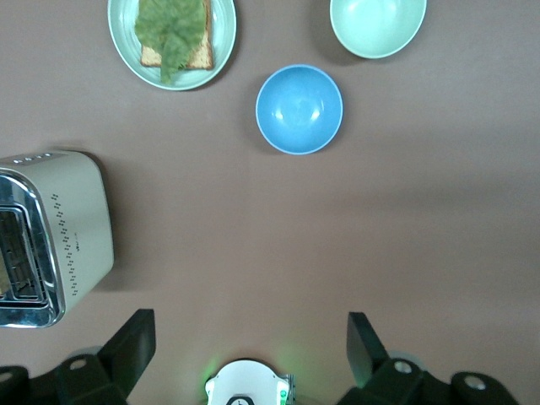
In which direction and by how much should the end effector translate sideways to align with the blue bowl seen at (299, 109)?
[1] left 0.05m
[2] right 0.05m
[2] right 0.05m
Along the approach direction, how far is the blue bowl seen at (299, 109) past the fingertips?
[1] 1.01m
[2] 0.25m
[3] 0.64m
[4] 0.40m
[4] 0.40m
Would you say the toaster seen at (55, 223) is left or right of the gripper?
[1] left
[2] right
[1] left
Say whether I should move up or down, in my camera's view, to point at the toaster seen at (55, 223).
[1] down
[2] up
[2] up
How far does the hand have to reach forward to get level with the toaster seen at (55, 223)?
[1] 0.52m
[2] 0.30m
[2] 0.30m
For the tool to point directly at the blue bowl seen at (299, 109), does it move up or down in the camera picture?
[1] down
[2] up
[2] up
